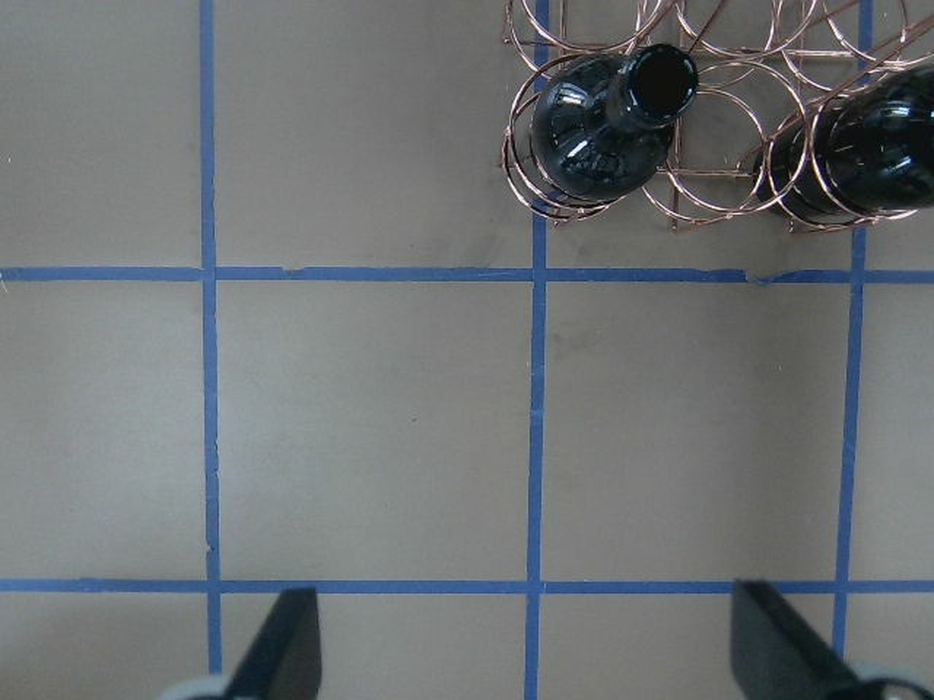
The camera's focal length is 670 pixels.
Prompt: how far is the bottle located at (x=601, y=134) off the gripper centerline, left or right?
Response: 4.8 centimetres to the right.

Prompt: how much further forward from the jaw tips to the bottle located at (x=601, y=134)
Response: 16.4 centimetres.

